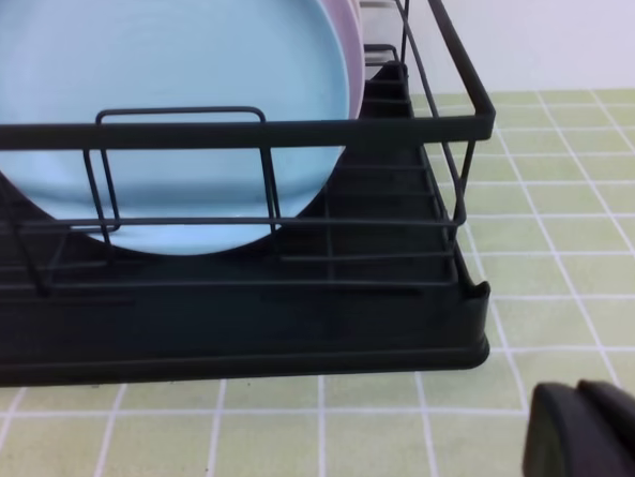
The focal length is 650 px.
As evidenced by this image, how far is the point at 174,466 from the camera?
29.0cm

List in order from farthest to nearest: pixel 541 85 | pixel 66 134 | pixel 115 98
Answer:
pixel 541 85 → pixel 115 98 → pixel 66 134

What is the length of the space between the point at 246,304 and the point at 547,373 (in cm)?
16.4

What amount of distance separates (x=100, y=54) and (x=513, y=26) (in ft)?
1.229

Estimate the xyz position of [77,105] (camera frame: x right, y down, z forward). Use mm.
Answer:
(-125, -69, 343)

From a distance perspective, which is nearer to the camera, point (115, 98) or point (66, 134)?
point (66, 134)

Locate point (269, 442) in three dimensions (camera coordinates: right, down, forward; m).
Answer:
(-0.022, 0.095, 0.301)

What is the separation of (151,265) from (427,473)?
0.653ft

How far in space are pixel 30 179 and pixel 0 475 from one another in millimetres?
157

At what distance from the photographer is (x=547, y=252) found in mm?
418

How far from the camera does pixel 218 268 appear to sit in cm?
38.6

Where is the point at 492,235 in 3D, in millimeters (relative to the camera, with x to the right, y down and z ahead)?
(115, -2, 432)

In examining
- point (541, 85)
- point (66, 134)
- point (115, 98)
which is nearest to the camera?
point (66, 134)

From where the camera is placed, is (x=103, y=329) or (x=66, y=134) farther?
(x=103, y=329)

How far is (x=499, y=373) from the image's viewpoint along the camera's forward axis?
337 millimetres

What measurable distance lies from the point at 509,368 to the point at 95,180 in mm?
247

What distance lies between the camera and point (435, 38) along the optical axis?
577 mm

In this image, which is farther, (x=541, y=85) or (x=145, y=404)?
(x=541, y=85)

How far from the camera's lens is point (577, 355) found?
0.348 metres

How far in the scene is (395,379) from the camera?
332 millimetres

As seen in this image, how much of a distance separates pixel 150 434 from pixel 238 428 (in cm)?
4.1

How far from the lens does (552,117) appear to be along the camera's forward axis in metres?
0.564

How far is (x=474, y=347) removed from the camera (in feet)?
1.118
